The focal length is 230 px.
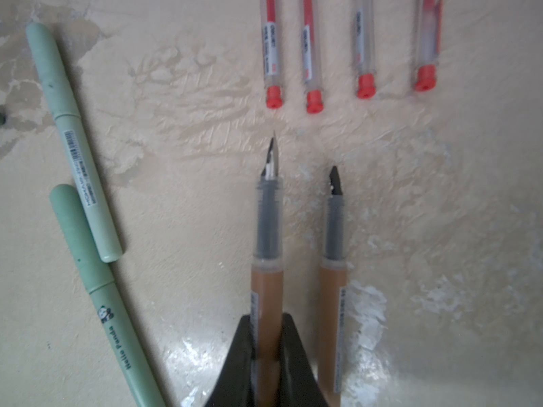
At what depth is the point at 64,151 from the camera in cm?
13.5

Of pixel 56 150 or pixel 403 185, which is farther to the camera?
pixel 56 150

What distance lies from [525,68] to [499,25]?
0.022m

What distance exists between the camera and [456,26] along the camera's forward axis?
0.108 meters

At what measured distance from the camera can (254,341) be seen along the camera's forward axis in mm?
79

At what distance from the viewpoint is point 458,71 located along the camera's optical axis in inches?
4.26

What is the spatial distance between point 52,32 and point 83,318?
167 millimetres

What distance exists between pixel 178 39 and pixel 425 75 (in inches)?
5.08

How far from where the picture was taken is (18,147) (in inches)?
5.53

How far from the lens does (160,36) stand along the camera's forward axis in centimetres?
13.0

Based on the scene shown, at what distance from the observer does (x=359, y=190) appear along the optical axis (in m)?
0.112

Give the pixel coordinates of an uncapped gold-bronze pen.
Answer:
(267,282)

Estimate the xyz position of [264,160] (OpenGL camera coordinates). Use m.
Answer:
(-0.004, 0.021, -0.119)

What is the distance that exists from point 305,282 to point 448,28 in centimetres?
13.1

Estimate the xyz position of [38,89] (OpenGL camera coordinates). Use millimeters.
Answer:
(-148, 68, -140)

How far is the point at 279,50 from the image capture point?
119mm

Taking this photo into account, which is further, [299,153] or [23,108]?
[23,108]
